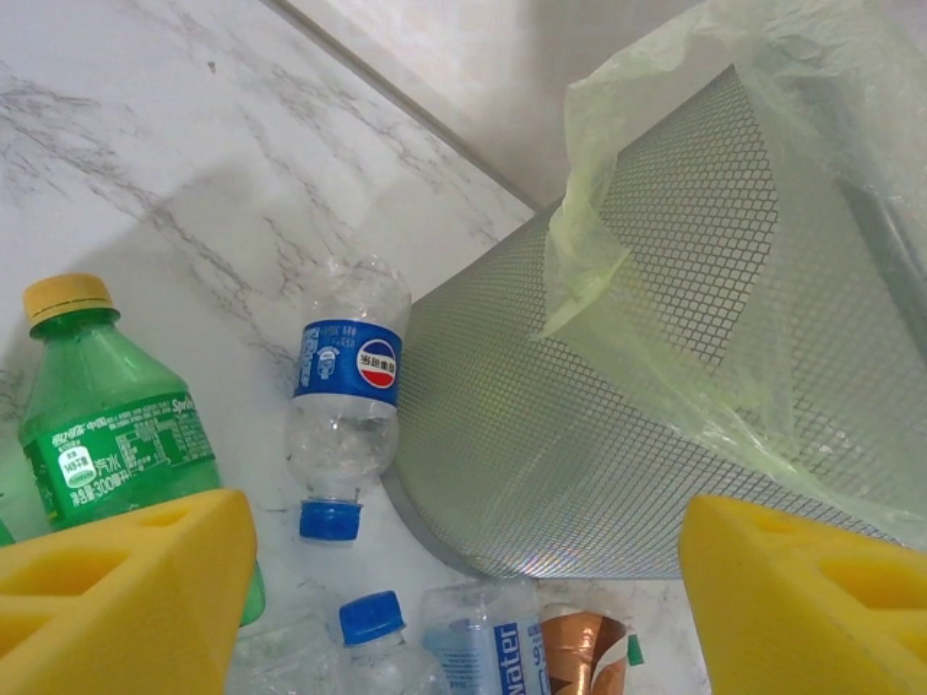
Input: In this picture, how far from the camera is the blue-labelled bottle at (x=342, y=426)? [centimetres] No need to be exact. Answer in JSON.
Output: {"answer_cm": 30}
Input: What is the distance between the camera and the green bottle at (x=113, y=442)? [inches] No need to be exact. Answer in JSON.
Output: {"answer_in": 8}
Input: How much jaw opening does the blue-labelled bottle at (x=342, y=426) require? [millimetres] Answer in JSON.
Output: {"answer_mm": 54}
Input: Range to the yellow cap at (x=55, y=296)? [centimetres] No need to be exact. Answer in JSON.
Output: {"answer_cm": 22}
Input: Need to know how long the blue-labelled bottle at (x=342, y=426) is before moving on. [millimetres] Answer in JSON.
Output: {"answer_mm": 155}
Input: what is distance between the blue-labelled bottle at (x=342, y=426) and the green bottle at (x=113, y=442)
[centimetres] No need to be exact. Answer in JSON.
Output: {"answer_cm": 11}
